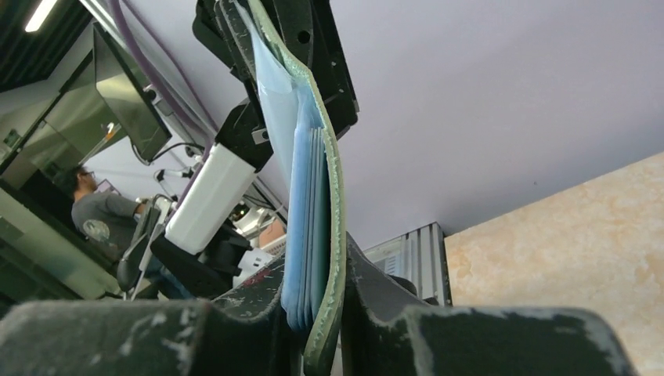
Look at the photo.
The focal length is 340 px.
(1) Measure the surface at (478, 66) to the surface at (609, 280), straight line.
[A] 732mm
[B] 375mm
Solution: [B]
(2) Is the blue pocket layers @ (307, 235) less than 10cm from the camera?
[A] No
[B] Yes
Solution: [B]
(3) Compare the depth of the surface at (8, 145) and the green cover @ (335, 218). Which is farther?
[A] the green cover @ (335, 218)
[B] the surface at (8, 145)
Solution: [B]
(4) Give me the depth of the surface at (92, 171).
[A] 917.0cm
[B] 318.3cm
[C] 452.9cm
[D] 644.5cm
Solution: [B]
